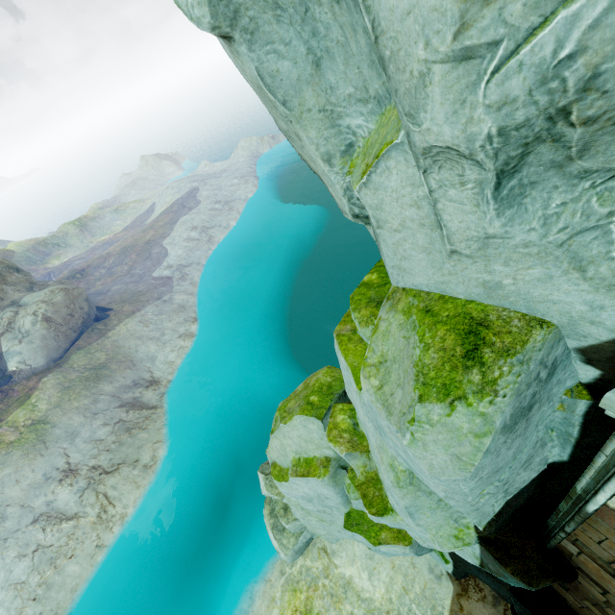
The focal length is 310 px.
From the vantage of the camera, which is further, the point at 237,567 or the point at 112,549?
the point at 112,549

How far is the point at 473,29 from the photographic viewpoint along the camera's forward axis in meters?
1.19

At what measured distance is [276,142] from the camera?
6381 centimetres

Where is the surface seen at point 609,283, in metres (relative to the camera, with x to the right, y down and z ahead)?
(2.07, -0.16, 2.11)

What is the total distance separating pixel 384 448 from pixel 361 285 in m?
2.74

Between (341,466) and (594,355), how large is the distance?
836 centimetres

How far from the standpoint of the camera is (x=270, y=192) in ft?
170

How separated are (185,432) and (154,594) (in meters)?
8.96

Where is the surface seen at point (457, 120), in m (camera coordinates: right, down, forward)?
(0.74, -0.92, 1.51)

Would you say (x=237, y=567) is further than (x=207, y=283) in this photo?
No

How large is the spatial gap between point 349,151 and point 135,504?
25.1 meters

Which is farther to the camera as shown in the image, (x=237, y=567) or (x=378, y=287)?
(x=237, y=567)

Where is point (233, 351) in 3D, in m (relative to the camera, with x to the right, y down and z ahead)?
(-6.59, 3.92, 27.58)

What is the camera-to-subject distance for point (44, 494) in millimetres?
19219

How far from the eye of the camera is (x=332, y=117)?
267 centimetres

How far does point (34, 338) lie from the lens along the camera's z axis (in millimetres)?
24312

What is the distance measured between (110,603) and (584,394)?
84.4ft

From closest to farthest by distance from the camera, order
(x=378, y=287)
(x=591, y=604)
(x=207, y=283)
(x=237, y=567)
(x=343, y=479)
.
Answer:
(x=378, y=287), (x=591, y=604), (x=343, y=479), (x=237, y=567), (x=207, y=283)

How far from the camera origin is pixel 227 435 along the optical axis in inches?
928

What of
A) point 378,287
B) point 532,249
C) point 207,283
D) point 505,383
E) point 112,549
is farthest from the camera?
point 207,283

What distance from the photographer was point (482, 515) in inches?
175

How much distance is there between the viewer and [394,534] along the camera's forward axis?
30.8 ft

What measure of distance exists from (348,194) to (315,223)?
4008 cm
